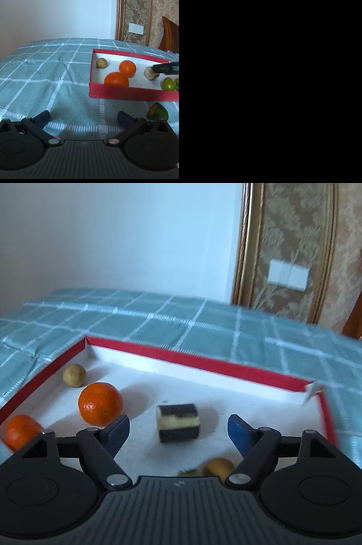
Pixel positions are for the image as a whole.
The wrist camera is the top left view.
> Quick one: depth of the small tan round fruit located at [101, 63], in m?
about 0.258 m
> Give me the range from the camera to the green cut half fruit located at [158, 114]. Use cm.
about 13.6 cm
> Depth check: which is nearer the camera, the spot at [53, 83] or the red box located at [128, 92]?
the red box located at [128, 92]
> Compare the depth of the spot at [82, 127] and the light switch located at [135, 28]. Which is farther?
the light switch located at [135, 28]
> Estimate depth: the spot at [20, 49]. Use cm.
about 44.9 cm
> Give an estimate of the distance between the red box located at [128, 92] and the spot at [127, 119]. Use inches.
about 2.8 in
